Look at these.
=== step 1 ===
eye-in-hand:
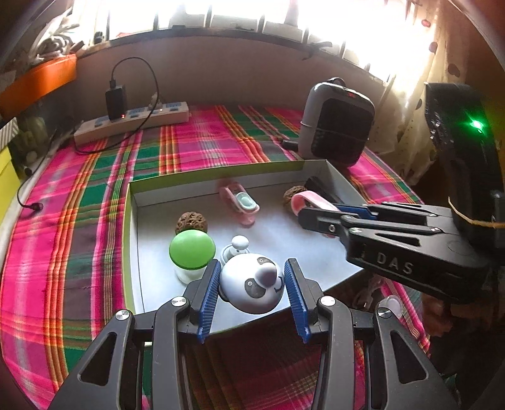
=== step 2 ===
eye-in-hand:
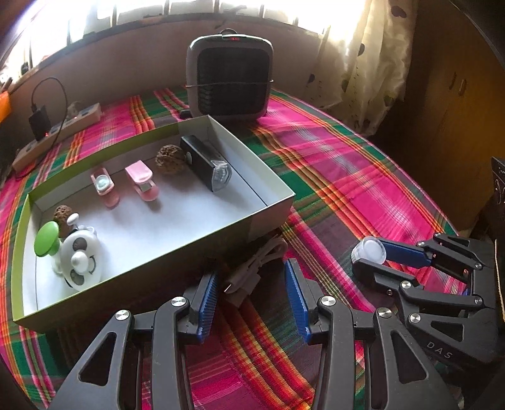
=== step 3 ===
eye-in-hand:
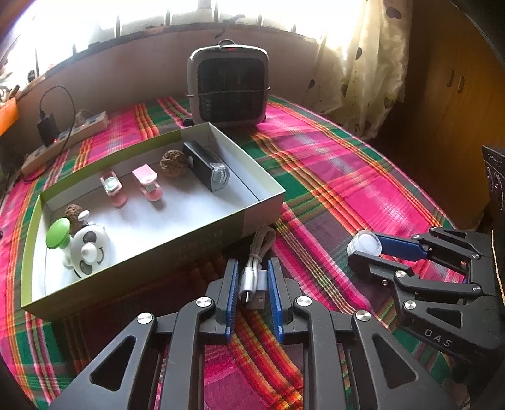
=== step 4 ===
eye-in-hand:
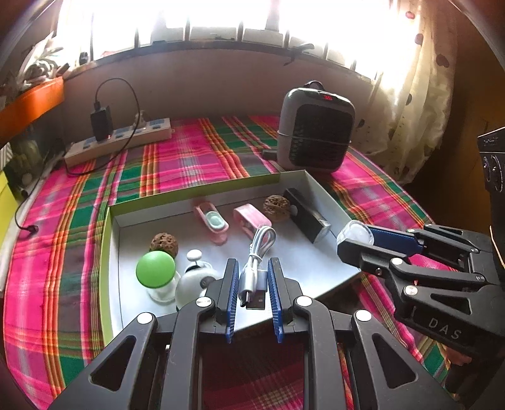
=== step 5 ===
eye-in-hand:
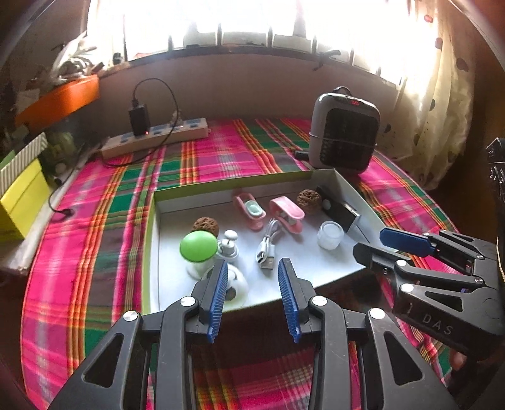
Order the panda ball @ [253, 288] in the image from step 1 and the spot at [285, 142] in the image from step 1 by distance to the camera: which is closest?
the panda ball @ [253, 288] in the image from step 1
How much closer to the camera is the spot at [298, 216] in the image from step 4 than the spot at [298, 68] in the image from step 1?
22.4 centimeters
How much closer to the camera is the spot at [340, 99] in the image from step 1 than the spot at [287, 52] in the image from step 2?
25.9 centimeters
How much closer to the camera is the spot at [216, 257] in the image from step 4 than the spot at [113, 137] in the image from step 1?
10.3 centimeters
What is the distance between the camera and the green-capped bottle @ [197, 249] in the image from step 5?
15.5 centimeters
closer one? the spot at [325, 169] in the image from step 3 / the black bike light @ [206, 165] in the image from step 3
the black bike light @ [206, 165] in the image from step 3
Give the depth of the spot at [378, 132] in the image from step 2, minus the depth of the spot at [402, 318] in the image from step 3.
58.9 centimeters
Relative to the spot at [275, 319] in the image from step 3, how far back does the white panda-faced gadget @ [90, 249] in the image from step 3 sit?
3.0 centimeters
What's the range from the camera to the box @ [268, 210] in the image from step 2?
12.4 centimeters
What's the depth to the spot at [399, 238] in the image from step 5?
13.9 centimeters
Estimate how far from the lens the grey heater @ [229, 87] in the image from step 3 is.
22.4 centimeters
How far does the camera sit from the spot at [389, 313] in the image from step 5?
14.3 centimeters
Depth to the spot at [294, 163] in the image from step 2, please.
21.7 centimeters
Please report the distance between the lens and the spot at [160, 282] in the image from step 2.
11.1 centimeters
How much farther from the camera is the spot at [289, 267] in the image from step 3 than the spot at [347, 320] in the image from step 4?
7.7 centimeters
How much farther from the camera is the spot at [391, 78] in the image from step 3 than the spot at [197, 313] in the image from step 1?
40.0 centimeters
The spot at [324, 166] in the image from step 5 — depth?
29.9 centimeters
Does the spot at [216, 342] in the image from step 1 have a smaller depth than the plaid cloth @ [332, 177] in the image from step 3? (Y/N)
Y
